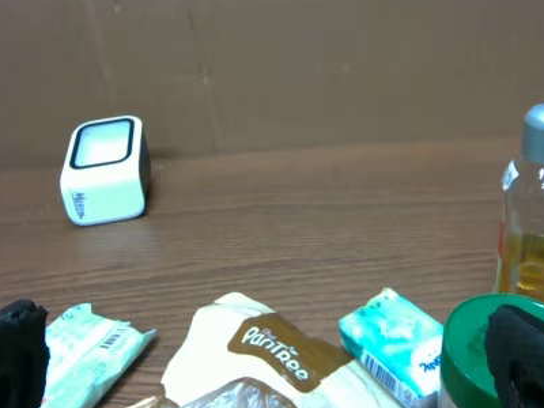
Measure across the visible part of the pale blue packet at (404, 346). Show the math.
Physical size ≈ 5.4 cm
Edge pixels: (375, 376), (433, 318)
Apparent size = √((433 − 375)² + (376 − 318)²) = 82 px
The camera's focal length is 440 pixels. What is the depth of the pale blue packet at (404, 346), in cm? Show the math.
Distance = focal length × physical size / apparent size = 440 × 5.4 / 82 = 29.0 cm
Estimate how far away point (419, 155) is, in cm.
57.0
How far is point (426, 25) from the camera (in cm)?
54.7
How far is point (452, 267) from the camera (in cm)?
37.2
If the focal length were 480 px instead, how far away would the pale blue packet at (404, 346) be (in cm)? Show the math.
Distance = focal length × physical size / apparent size = 480 × 5.4 / 82 = 31.6 cm
